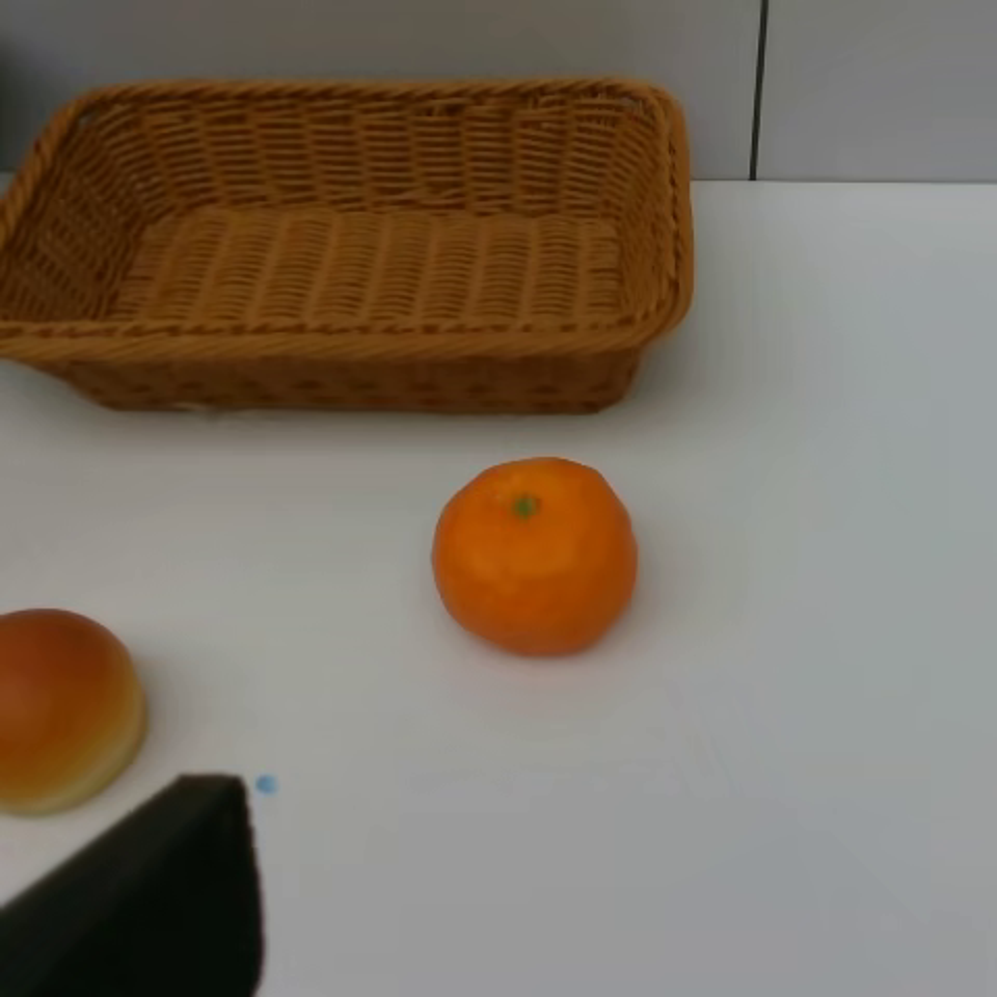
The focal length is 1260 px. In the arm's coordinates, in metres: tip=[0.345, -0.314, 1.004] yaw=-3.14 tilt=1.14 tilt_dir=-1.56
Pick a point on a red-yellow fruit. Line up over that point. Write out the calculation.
Red-yellow fruit: at (63, 709)
Going straight down, the gripper lands: below the picture
Offset right in the picture ~ -0.179 m
Offset up in the picture ~ 0.160 m
Picture right, in the arm's axes = (cos(yaw), sin(yaw)) = (cos(-3.14), sin(-3.14)) = (-1.000, -0.002)
Picture up, in the arm's axes = (-sin(yaw), cos(yaw)) = (0.002, -1.000)
Move = offset right * picture right + offset up * picture up = -0.179 * (-1.000, -0.002) + 0.160 * (0.002, -1.000) = (0.179, -0.160) m
New position = tip + move = (0.345, -0.314) + (0.179, -0.160) = (0.524, -0.474) m
Distance to move = sqrt(0.179**2 + (-0.160)**2) = 0.240 m
Already lined up (within 0.02 m)? 0.240 >= 0.02, so no
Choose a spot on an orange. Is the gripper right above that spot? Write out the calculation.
Orange: at (534, 557)
Going straight down, the gripper lands: below the picture
Offset right in the picture ~ -0.040 m
Offset up in the picture ~ 0.219 m
Picture right, in the arm's axes = (cos(yaw), sin(yaw)) = (cos(-3.14), sin(-3.14)) = (-1.000, -0.002)
Picture up, in the arm's axes = (-sin(yaw), cos(yaw)) = (0.002, -1.000)
Move = offset right * picture right + offset up * picture up = -0.040 * (-1.000, -0.002) + 0.219 * (0.002, -1.000) = (0.040, -0.219) m
New position = tip + move = (0.345, -0.314) + (0.040, -0.219) = (0.385, -0.533) m
Distance to move = sqrt(0.040**2 + (-0.219)**2) = 0.223 m
Lined up (within 0.02 m)? 0.223 >= 0.02, so no
